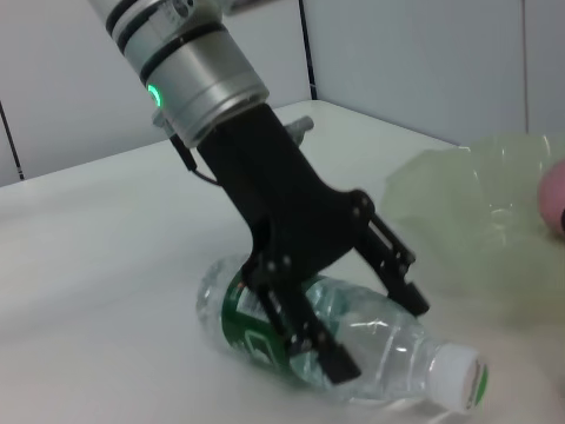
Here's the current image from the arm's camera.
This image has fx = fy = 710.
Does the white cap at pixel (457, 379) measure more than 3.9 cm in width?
no
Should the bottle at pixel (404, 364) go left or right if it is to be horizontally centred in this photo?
left
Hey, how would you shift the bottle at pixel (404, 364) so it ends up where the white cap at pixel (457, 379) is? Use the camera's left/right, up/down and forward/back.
right: 2.2 cm, down: 0.2 cm, back: 1.9 cm
